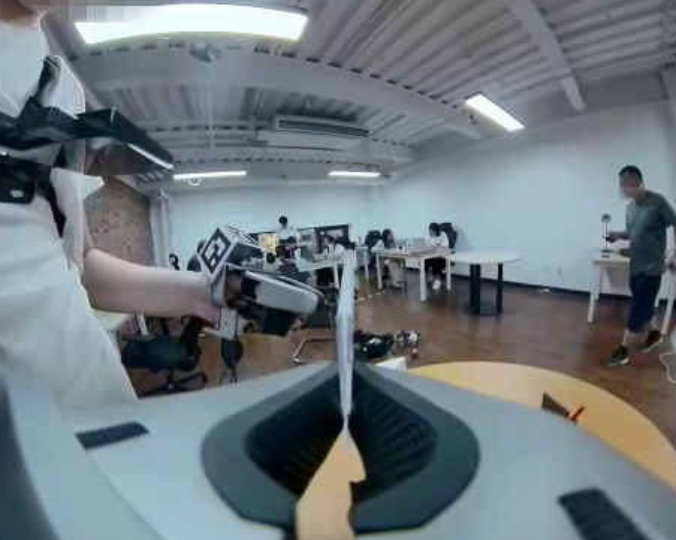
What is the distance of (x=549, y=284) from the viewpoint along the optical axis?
2.867m

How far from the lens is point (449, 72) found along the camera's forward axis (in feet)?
6.263

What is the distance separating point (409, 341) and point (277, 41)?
128.56 inches

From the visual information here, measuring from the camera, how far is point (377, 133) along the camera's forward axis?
388.4 cm

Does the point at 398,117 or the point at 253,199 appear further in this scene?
the point at 253,199

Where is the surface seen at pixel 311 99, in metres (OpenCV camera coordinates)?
(-0.366, -2.251, 2.484)

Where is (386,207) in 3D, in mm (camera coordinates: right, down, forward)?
(1369, -1757, 6056)

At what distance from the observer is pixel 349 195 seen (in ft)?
20.019

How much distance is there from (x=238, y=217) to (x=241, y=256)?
5462mm

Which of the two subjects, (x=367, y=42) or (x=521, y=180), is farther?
(x=521, y=180)

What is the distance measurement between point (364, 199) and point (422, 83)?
414.3cm

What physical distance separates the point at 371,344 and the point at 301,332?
1156 mm

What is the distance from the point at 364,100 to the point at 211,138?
2.006 m

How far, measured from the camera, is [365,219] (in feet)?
21.138

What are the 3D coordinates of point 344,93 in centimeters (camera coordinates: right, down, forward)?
(6.3, -191.4, 201.4)

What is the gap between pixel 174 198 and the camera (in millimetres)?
4407

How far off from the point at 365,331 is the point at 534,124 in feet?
13.513

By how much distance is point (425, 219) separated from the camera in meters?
4.952

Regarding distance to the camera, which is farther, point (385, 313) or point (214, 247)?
point (385, 313)

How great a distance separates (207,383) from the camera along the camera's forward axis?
1997 mm

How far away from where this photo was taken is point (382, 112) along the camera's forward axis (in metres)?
3.012

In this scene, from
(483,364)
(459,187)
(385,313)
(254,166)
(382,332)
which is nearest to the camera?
(483,364)

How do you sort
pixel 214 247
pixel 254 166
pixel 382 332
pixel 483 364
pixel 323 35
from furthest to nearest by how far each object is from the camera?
pixel 254 166 > pixel 382 332 > pixel 323 35 > pixel 483 364 > pixel 214 247
